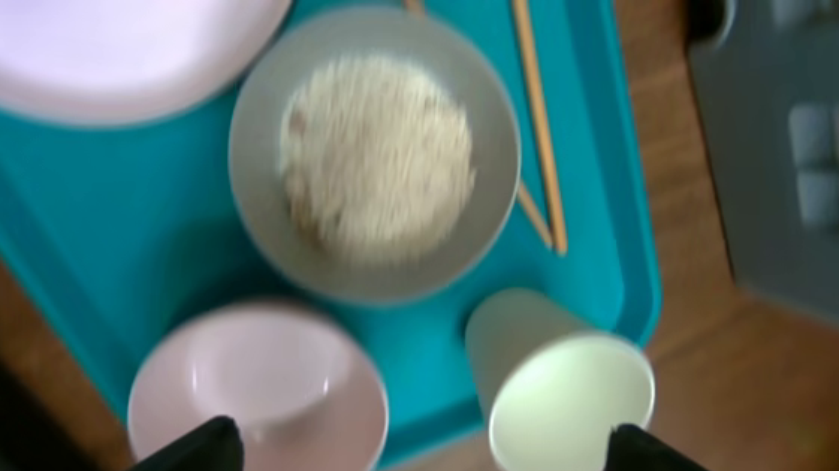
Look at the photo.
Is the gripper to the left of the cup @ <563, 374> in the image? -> yep
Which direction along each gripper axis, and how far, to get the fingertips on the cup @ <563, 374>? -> 5.8 cm right, 5.6 cm down, 9.3 cm forward
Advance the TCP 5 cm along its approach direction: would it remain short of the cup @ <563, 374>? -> yep
